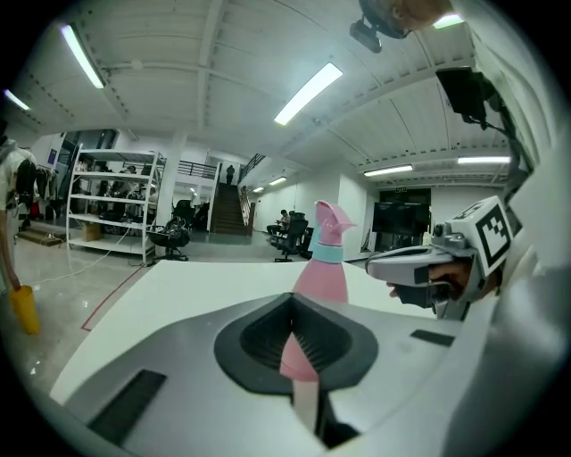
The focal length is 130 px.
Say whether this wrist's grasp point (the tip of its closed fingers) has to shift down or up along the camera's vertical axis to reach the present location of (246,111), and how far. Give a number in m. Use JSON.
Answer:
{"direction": "up", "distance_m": 2.153}

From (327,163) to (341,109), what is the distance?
179.9 centimetres

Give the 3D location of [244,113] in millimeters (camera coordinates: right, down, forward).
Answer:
(-779, -2109, 2005)

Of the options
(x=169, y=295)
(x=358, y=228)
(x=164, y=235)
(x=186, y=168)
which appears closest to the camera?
(x=169, y=295)

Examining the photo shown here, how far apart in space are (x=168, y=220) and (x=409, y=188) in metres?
6.03

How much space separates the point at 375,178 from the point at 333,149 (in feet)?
5.61

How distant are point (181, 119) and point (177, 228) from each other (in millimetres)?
2332

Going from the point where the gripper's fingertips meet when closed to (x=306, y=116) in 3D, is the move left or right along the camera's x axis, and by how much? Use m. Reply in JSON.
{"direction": "right", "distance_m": 0.334}

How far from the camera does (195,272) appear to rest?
360mm

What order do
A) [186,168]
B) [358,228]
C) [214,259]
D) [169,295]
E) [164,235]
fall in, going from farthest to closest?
[186,168] → [358,228] → [214,259] → [164,235] → [169,295]

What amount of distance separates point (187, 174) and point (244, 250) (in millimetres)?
6137

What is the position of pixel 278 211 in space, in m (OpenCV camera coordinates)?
(-0.299, -0.563, 4.921)

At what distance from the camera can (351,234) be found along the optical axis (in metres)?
3.35

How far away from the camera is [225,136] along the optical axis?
267.5 centimetres

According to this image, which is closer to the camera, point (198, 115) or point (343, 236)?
point (198, 115)

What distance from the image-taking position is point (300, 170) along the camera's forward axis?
4.14m

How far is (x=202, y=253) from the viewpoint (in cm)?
252.5

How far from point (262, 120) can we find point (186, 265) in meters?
2.84

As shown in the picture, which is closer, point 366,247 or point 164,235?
point 164,235

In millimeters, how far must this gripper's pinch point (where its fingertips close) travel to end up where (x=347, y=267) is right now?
633

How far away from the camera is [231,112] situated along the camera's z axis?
6.483 feet

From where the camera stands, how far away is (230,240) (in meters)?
3.29

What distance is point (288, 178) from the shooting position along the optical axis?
15.323ft

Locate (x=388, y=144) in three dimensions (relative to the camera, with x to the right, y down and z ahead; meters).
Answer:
(2.070, -1.697, 2.101)

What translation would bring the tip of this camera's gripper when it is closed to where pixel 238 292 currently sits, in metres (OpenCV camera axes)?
(-0.133, 0.116, 0.209)

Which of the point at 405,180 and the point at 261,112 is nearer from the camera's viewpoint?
the point at 261,112

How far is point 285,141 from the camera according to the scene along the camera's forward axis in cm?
284.7
